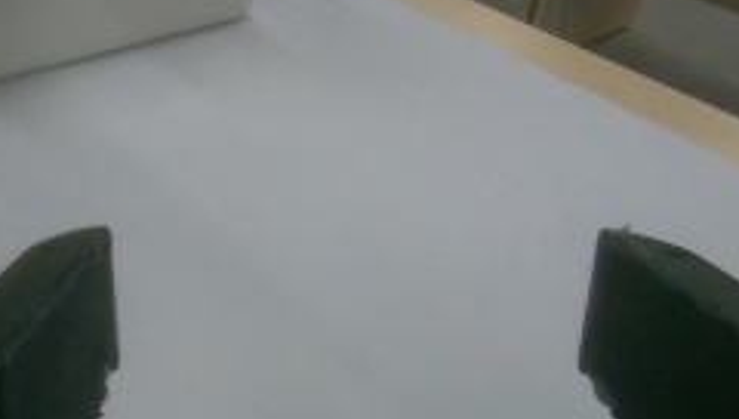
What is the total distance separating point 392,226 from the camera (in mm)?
307

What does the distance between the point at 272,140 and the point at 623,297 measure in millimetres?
273

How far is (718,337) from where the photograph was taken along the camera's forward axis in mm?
78

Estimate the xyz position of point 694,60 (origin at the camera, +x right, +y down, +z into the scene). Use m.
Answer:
(0.974, -0.452, 2.164)

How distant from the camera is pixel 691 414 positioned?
8.3cm

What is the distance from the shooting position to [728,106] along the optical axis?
1937 millimetres

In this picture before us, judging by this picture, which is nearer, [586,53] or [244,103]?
[244,103]

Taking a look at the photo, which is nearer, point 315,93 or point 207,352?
point 207,352

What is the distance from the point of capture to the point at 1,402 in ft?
0.20

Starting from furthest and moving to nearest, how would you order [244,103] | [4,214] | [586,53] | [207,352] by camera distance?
[586,53] > [244,103] > [4,214] > [207,352]

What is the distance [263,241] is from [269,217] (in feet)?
0.05

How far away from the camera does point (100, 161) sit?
316mm

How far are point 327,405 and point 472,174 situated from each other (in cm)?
16.0

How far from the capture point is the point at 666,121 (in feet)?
1.45

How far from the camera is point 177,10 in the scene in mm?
412

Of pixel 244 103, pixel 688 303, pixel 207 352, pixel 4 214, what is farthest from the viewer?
pixel 244 103

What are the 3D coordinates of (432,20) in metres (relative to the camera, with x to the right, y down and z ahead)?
(0.043, -0.135, 0.489)

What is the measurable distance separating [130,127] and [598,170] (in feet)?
0.80

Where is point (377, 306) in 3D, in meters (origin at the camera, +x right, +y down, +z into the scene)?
(0.002, 0.039, 0.268)

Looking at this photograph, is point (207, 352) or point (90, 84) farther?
point (90, 84)

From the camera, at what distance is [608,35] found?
2225mm

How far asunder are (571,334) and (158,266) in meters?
0.17

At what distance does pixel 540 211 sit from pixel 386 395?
136 mm
